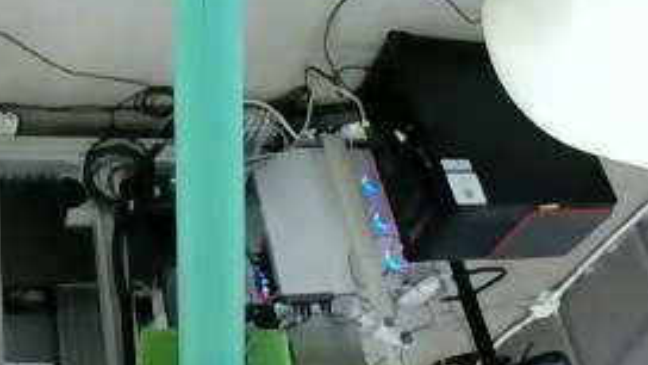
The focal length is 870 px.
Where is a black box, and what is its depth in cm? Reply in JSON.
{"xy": [477, 161], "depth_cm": 179.2}
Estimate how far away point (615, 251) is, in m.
3.263
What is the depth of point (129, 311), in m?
1.713
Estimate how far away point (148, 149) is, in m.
1.967
